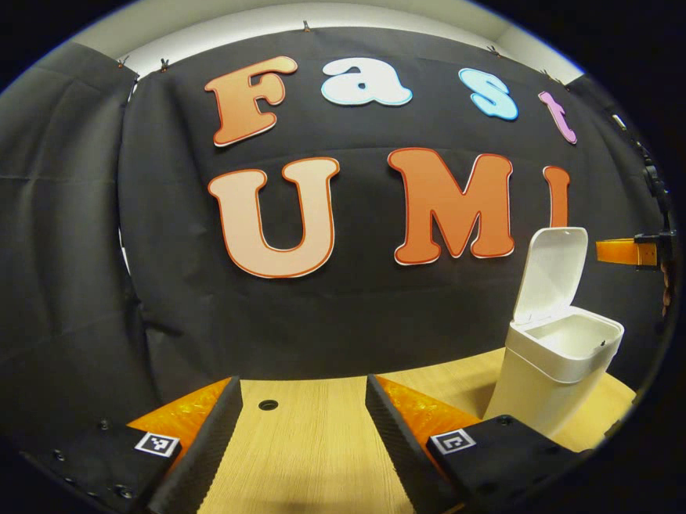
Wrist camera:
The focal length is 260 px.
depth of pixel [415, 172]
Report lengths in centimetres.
The camera is 52.9 centimetres from pixel [415, 172].
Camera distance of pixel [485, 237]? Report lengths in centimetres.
Close to 56.3 centimetres.
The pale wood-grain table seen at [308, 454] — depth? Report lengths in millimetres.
Looks like 360 millimetres.
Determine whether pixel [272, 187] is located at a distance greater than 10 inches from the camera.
Yes.
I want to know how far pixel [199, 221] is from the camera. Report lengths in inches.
Roughly 23.4 inches from the viewpoint.
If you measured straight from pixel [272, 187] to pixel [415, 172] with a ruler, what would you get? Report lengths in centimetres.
It comes to 33.5 centimetres.
